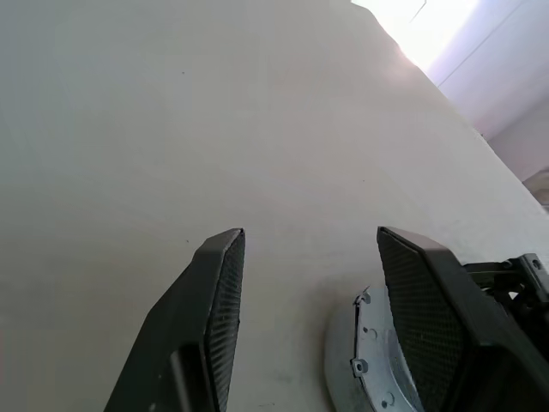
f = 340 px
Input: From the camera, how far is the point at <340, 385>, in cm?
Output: 15.7 cm
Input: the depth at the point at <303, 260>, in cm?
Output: 19.5 cm
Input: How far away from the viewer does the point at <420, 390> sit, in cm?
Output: 7.5 cm
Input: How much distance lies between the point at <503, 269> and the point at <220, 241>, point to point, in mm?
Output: 172 mm
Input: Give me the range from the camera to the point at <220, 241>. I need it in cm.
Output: 8.6 cm
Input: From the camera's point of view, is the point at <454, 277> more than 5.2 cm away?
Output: yes
